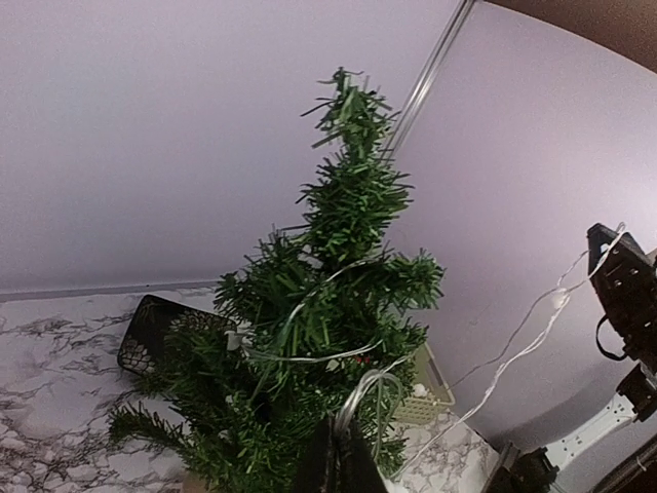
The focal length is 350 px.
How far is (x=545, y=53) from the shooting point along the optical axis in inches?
25.20

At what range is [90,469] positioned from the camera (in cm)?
29.7

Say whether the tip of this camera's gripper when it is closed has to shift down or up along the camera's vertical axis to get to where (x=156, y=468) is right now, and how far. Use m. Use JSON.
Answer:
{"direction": "down", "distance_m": 0.228}

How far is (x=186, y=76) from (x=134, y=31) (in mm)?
119

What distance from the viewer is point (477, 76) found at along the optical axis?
0.761m

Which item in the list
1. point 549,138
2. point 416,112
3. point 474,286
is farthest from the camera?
point 416,112

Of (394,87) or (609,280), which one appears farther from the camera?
(394,87)

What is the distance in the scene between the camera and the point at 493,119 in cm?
74.7

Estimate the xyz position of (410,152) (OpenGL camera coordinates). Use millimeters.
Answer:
(204, 273, -899)

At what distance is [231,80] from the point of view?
534mm

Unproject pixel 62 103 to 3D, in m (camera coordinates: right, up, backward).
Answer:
(-0.395, 0.217, -0.361)

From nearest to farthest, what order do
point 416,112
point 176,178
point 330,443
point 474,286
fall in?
point 330,443
point 176,178
point 474,286
point 416,112

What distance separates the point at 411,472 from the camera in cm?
52.9

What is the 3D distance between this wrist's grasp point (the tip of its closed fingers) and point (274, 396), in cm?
12.1

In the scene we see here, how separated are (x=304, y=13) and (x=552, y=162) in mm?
612

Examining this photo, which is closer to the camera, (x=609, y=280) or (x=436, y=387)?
(x=609, y=280)

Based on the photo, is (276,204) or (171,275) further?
(276,204)

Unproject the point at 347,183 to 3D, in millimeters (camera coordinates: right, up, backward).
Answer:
(7, 38, -185)

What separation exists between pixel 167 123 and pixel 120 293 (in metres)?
0.337

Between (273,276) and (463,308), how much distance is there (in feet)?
2.383

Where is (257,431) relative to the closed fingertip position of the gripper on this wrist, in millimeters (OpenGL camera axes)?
(-48, -56, -95)

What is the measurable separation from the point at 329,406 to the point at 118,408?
1.293 ft

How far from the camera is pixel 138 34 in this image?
0.380m

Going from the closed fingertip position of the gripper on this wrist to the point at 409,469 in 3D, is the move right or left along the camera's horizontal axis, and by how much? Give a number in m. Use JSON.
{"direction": "right", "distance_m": 0.133}

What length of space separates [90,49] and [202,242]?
0.455m

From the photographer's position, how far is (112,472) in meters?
0.311

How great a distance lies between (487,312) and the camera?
2.537 feet
